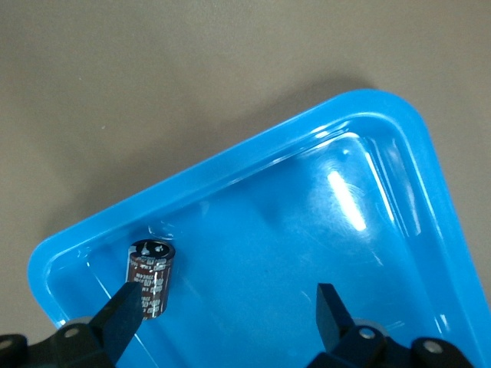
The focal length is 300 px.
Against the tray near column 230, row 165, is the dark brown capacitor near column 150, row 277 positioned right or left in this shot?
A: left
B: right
A
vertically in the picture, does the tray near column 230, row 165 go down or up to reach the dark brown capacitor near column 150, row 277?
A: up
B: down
B
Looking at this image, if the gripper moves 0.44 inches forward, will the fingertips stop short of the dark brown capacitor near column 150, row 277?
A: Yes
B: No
A
